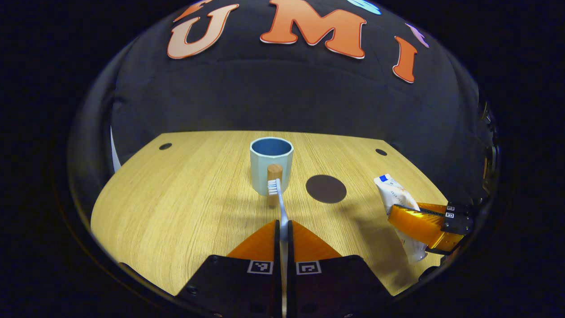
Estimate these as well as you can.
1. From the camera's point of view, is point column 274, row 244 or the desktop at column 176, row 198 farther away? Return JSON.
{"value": "desktop at column 176, row 198"}
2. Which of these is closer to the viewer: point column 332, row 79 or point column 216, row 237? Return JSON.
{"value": "point column 216, row 237"}
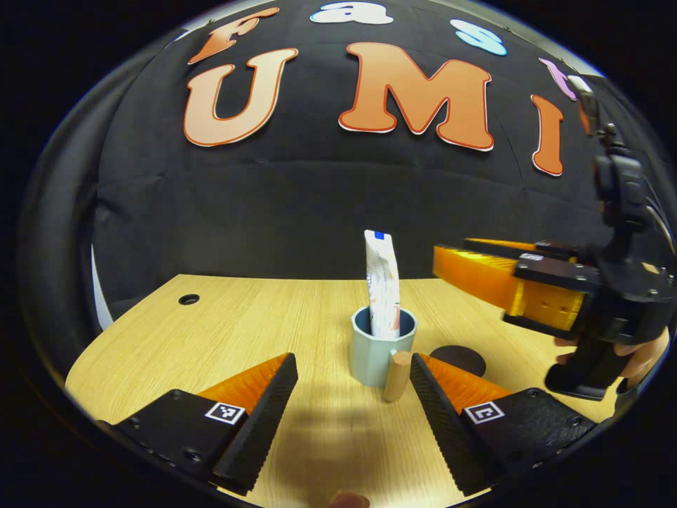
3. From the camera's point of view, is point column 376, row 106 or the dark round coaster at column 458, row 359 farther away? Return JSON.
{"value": "point column 376, row 106"}
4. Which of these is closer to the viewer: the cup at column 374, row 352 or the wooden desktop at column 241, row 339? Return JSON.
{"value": "cup"}
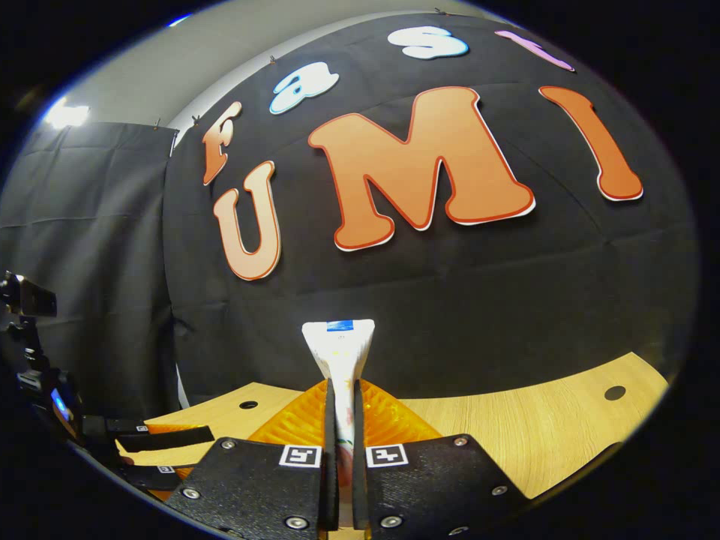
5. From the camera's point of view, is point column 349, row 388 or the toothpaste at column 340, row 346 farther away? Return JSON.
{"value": "toothpaste at column 340, row 346"}
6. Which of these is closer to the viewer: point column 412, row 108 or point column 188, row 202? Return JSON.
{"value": "point column 412, row 108"}
